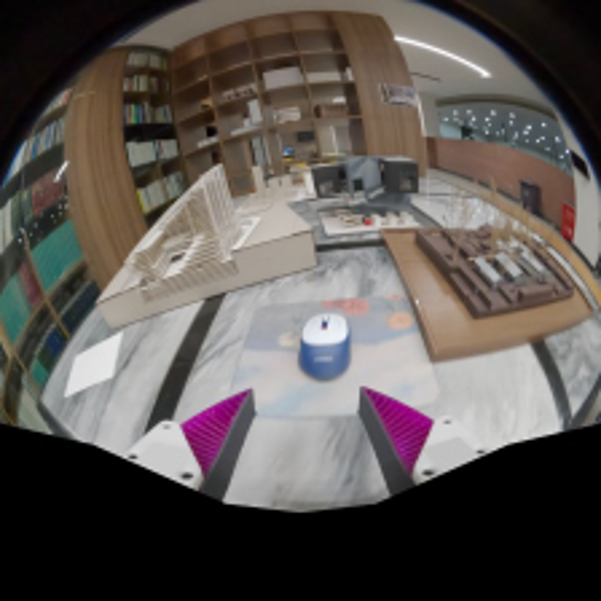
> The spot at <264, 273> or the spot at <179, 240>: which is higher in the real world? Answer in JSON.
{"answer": "spot at <179, 240>"}
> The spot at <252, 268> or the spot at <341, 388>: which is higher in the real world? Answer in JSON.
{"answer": "spot at <252, 268>"}
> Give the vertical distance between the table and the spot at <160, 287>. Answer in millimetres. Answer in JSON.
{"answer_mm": 60}
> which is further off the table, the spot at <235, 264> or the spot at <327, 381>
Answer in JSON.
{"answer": "spot at <235, 264>"}
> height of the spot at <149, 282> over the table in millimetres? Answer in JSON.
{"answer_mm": 80}
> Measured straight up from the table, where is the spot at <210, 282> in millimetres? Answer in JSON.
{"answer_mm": 34}
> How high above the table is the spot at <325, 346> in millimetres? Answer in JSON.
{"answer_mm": 39}
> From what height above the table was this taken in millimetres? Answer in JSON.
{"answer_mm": 245}
